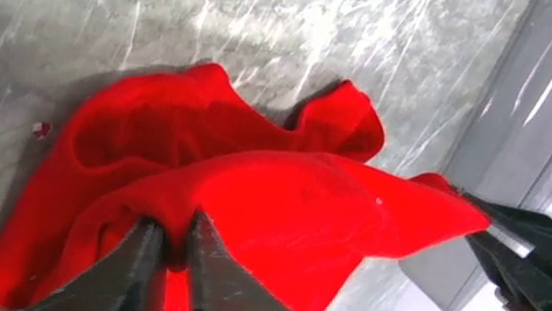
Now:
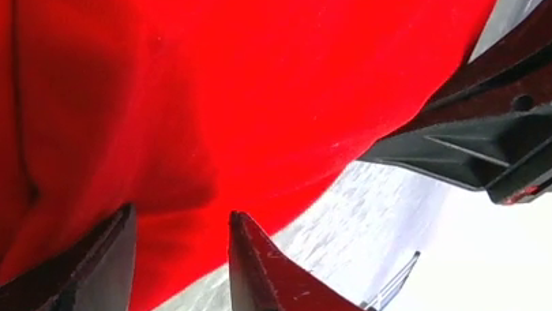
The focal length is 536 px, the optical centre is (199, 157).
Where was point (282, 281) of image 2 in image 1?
on the gripper
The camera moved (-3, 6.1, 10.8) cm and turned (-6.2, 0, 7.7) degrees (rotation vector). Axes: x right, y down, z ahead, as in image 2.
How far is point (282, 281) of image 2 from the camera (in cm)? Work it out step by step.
Match in image 1: it moves with the camera, so can't triangulate
Depth by eye ≈ 9.3 cm
